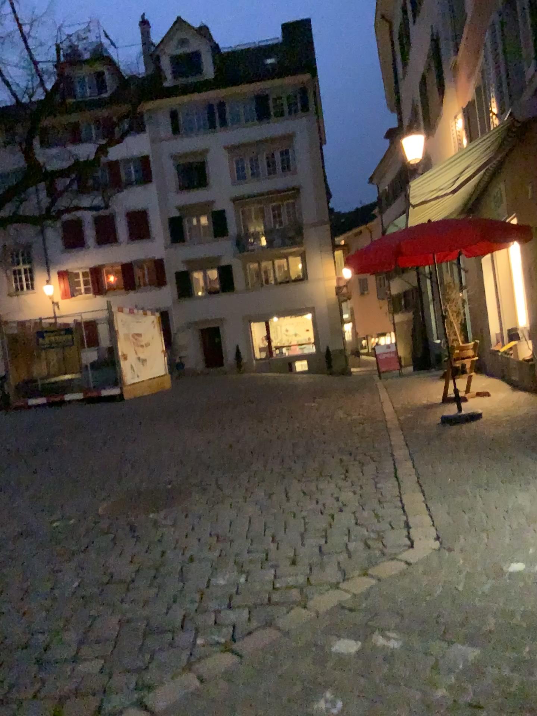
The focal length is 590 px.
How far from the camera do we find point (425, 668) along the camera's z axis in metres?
2.06

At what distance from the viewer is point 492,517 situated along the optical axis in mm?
3330

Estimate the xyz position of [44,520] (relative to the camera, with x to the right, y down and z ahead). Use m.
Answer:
(-1.65, 1.26, 4.39)

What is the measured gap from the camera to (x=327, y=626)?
8.04 feet

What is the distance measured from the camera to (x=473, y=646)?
7.03 feet

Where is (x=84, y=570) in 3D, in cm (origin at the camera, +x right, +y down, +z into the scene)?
(-106, 127, 342)

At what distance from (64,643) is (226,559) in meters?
0.97

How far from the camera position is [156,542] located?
147 inches

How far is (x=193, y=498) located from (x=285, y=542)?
1.34 metres

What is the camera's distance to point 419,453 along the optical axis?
4844 millimetres

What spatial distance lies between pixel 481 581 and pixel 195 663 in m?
1.27

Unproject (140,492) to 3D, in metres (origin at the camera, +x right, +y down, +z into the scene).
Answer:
(-1.05, 1.17, 4.88)

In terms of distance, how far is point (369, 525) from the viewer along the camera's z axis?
3.54 metres

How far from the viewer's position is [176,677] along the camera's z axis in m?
2.27

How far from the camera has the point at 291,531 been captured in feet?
11.9
